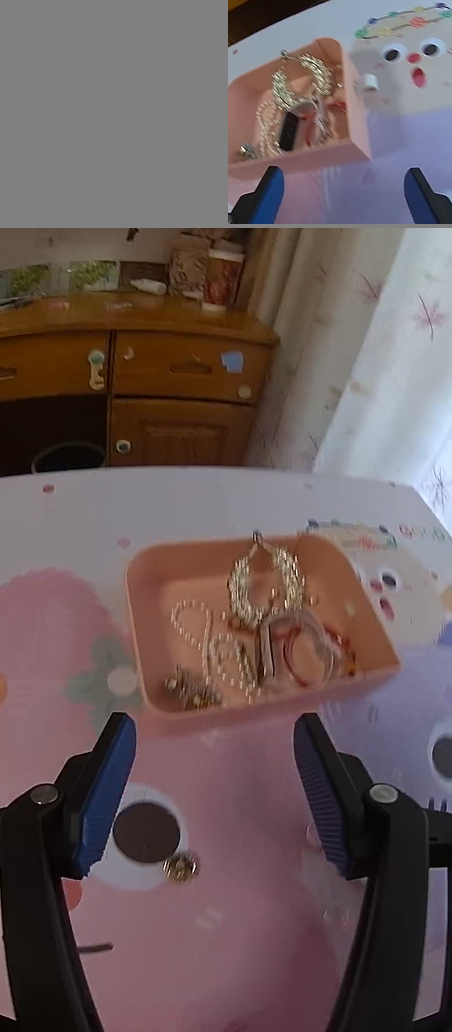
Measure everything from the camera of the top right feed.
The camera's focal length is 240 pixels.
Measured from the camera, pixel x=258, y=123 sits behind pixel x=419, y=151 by 100 millimetres.
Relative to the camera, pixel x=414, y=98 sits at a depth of 233 millimetres.
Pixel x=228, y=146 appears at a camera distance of 277 millimetres.
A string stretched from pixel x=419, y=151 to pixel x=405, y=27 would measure 163 millimetres.
